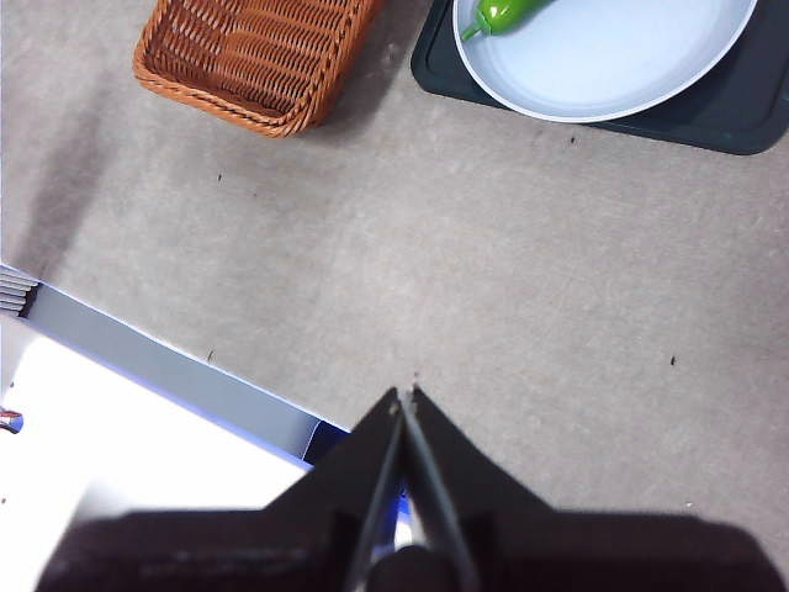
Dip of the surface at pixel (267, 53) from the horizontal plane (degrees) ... 2
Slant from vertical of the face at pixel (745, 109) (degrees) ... 90
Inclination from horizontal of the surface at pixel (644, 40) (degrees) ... 3
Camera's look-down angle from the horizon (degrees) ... 67
